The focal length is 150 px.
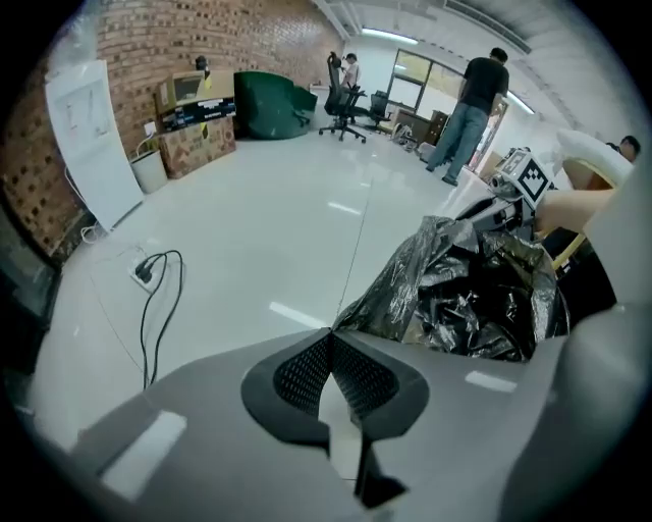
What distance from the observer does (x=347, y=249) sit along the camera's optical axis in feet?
1.774

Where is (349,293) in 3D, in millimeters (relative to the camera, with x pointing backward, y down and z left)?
(-433, 108, -64)

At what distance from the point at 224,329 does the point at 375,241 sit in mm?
574

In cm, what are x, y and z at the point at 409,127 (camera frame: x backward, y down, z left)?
(-263.0, -290.2, -183.9)

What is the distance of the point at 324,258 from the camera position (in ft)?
1.633

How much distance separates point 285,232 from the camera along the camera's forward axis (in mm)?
546

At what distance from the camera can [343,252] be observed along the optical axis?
0.528m

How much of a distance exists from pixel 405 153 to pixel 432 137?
1825mm

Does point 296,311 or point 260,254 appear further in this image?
point 260,254

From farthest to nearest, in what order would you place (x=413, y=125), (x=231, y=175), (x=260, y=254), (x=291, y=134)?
(x=413, y=125)
(x=291, y=134)
(x=231, y=175)
(x=260, y=254)

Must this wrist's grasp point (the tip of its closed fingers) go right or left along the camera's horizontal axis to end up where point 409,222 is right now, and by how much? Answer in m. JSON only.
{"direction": "right", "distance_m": 0.409}

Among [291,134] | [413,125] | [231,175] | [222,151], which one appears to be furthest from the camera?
[413,125]

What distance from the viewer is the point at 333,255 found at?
512mm

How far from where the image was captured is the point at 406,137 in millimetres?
2586

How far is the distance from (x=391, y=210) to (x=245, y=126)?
5.957ft

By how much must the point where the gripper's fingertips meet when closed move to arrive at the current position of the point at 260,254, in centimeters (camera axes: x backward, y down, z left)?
(-35.9, -5.8, 22.5)

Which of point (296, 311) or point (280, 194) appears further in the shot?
point (280, 194)

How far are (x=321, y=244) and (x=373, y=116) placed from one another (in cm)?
491.5

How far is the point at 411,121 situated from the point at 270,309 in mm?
4726

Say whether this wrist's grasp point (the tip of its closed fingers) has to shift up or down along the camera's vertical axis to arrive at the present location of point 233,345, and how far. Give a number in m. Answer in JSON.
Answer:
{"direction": "down", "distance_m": 0.156}

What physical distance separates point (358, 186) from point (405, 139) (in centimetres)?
309.0

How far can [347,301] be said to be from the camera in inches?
16.39

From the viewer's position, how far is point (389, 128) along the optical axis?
11.238 ft

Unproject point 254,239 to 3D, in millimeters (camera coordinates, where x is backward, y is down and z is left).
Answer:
(-505, -59, 258)

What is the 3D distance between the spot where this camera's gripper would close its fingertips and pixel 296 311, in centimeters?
29.4

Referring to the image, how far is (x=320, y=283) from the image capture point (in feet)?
1.437

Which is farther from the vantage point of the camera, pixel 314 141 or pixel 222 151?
pixel 314 141
